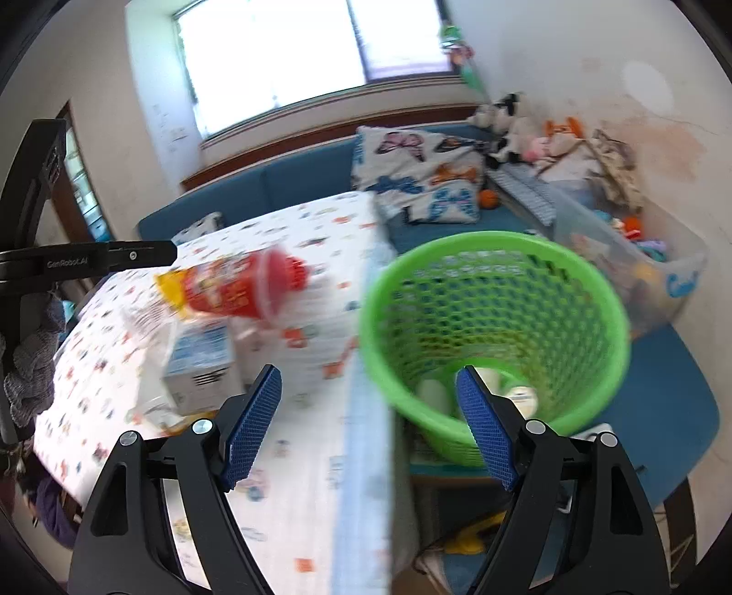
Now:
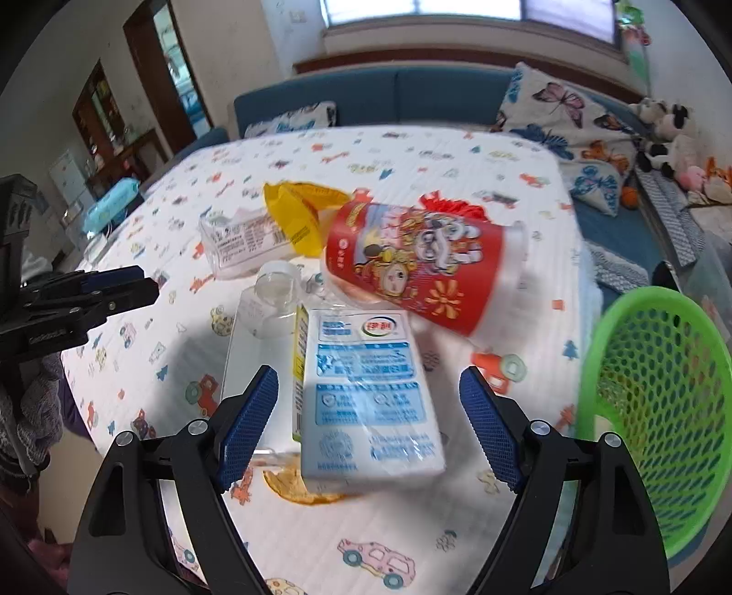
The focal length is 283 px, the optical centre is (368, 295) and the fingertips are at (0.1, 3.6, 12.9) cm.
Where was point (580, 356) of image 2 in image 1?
[362, 306]
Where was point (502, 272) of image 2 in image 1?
[259, 268]
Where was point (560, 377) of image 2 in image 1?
[344, 324]
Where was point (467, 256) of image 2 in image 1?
[241, 268]
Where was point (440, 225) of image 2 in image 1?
[230, 259]
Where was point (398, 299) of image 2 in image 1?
[219, 307]
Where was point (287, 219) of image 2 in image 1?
[173, 294]
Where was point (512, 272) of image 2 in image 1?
[264, 266]
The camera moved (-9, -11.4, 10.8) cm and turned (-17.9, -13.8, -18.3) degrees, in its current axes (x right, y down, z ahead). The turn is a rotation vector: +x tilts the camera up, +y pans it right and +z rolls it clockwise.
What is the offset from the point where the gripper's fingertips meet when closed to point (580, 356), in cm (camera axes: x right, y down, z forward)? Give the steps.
Match in image 1: (362, 306)
Lens distortion: too large to triangulate
Depth ≈ 16.6 cm
Right of the camera ≈ 16.1 cm
Down from the camera ≈ 4.6 cm
From the fingertips = (right, down, depth) - fingertips = (16.1, 4.6, 16.6) - (0.1, 3.6, 12.9) = (16.0, 1.0, 3.7) cm
Between the fingers? no
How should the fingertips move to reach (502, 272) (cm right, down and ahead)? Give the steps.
Match in image 1: (259, 268)
Lens distortion: too large to triangulate
Depth ≈ 13.7 cm
Right of the camera ≈ 7.1 cm
Down from the camera ≈ -1.2 cm
From the fingertips = (right, down, depth) - fingertips = (7.1, -1.2, 13.7) - (0.1, 3.6, 12.9) = (7.0, -4.8, 0.8) cm
Between the fingers? no
